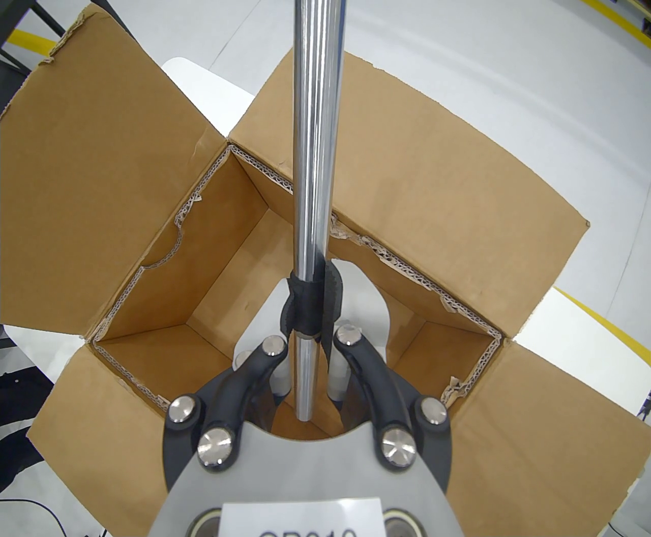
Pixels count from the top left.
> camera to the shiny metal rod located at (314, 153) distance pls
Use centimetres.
7.8 cm
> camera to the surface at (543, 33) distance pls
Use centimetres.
100.9 cm
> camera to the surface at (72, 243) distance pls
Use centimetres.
17.9 cm
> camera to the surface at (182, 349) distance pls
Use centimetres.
30.2 cm
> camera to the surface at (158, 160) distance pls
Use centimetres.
19.4 cm
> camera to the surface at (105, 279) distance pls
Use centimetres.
20.9 cm
